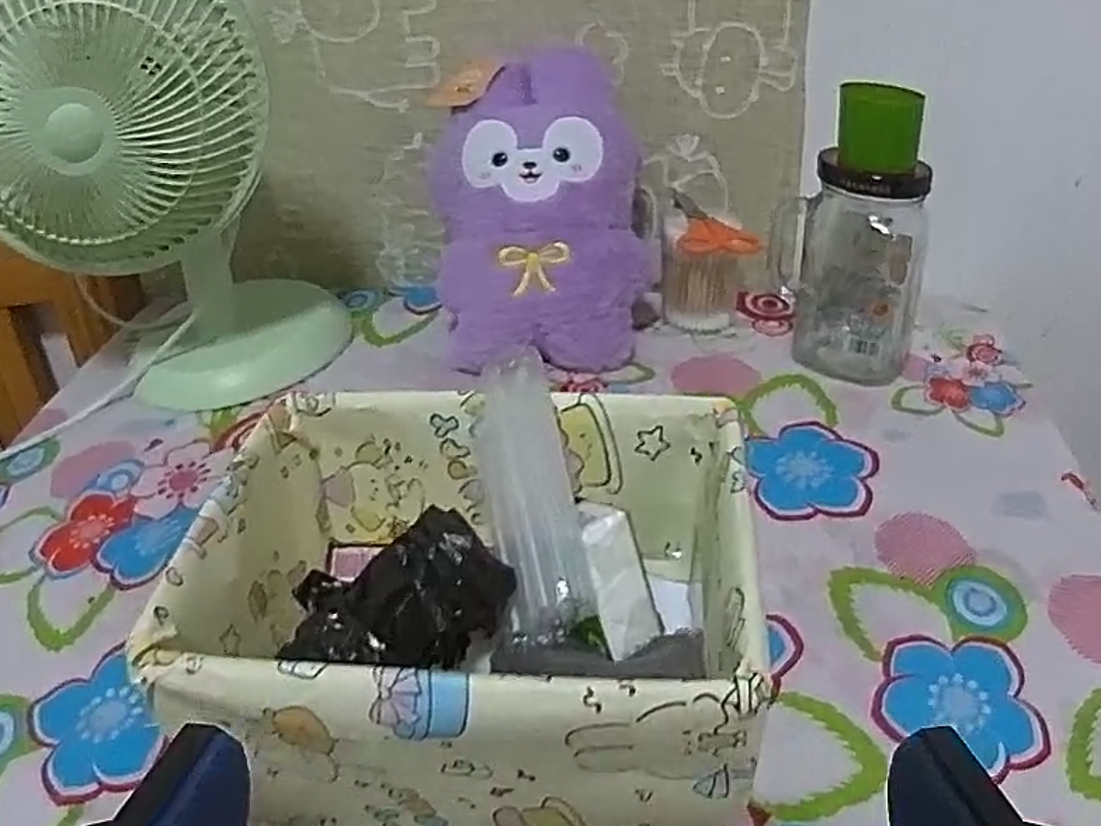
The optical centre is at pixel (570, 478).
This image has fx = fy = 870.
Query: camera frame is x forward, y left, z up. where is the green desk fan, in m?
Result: (0.371, 0.245, 0.215)
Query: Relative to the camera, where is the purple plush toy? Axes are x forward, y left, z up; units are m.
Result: (0.519, 0.013, 0.145)
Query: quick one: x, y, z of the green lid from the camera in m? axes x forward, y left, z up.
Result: (0.441, -0.181, 0.216)
